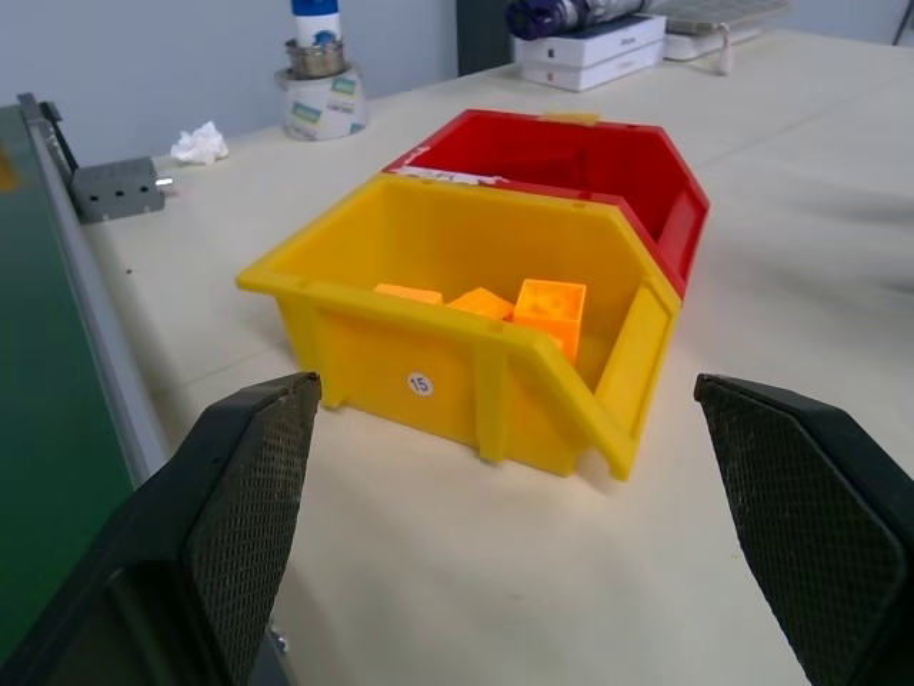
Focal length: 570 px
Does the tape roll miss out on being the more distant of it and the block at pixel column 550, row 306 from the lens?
no
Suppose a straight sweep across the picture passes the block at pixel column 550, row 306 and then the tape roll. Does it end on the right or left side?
left
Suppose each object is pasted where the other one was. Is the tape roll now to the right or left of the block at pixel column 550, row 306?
right
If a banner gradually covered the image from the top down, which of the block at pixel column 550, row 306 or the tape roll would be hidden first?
the tape roll
